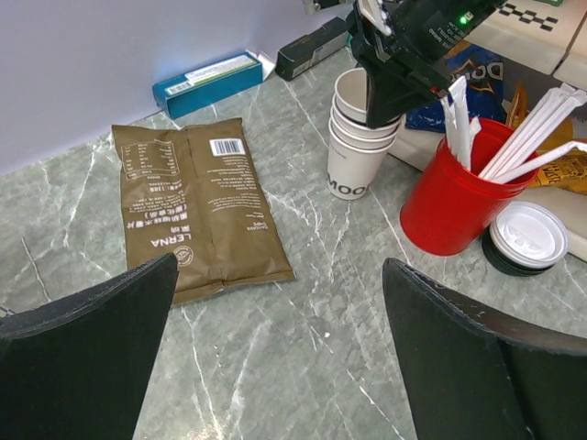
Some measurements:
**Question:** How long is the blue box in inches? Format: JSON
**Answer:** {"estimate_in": 7.9}

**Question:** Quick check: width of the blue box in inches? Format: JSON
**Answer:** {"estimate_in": 2.4}

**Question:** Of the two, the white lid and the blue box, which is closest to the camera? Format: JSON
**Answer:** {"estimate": "white lid"}

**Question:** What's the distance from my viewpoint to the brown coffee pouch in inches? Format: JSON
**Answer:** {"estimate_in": 18.5}

